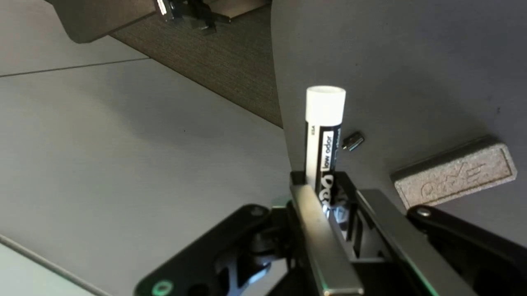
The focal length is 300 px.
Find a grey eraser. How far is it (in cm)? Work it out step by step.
Pixel: (457, 177)
Edge pixels: (445, 152), (462, 196)
Size in the image = √((462 - 445)² + (196 - 152)²) = 47 px
Physical size ≈ 5.6 cm
Depth = focal length · physical size / size in the image = 300 · 5.6 / 47 = 35.7 cm
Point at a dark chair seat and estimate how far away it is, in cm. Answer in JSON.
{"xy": [411, 98], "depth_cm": 36.5}
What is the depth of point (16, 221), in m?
0.407
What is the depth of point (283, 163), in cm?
96.5
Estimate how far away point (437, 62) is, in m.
0.344
